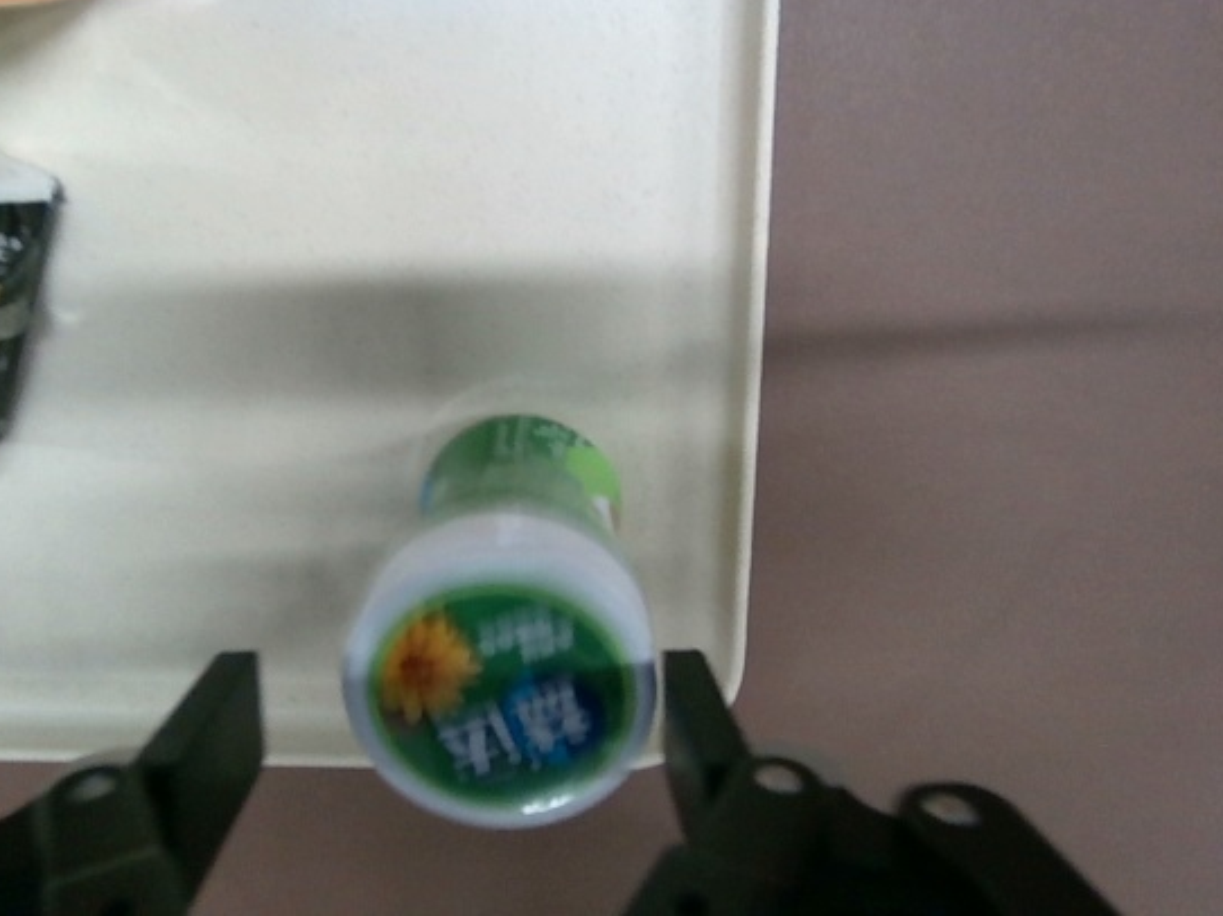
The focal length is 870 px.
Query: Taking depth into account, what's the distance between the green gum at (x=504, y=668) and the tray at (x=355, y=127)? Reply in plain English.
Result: Around 0.128 meters, point to point.
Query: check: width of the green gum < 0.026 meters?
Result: no
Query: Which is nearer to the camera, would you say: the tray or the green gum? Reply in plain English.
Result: I'd say the green gum.
